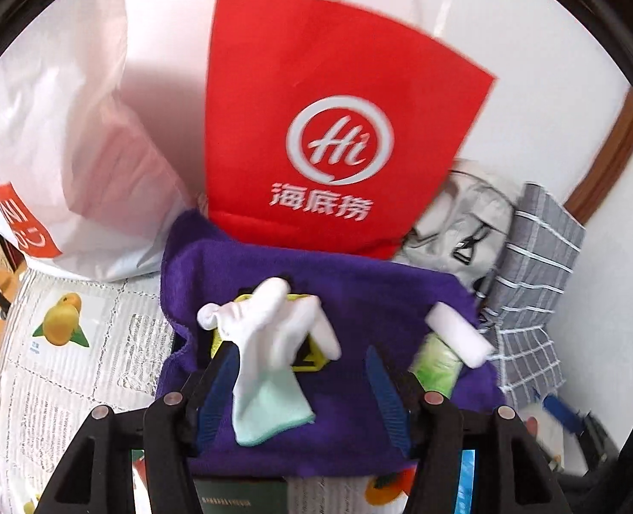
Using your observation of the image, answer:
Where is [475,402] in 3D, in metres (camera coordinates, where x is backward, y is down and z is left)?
(-0.215, 0.152, -0.175)

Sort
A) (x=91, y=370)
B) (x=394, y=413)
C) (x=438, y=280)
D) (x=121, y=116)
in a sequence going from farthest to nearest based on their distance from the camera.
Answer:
1. (x=438, y=280)
2. (x=91, y=370)
3. (x=121, y=116)
4. (x=394, y=413)

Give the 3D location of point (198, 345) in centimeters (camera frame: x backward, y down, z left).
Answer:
(-19.8, 7.4, 10.0)

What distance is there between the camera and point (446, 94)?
0.165m

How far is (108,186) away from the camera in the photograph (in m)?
0.146

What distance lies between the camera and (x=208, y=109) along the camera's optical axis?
0.574 ft

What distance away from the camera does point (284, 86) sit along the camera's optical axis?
0.163 m

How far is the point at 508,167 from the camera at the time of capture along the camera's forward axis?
0.356 metres

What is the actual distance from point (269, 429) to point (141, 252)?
20.0cm

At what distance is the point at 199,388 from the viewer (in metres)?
0.073

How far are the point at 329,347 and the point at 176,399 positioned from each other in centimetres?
16.0

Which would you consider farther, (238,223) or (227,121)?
(238,223)

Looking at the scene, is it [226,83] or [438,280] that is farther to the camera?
[438,280]

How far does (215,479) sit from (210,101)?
0.886 ft

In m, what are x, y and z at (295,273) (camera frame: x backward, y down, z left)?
(-0.279, 0.018, 0.022)

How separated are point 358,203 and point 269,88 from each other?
0.137m

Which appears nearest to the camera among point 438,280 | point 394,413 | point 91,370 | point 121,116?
point 394,413

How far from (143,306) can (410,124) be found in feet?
0.989

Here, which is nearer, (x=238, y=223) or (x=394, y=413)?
(x=394, y=413)

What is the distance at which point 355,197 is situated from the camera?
248mm

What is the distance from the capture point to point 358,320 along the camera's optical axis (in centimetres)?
28.2

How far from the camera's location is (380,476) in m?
0.180

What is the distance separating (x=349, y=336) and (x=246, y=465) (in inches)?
6.53
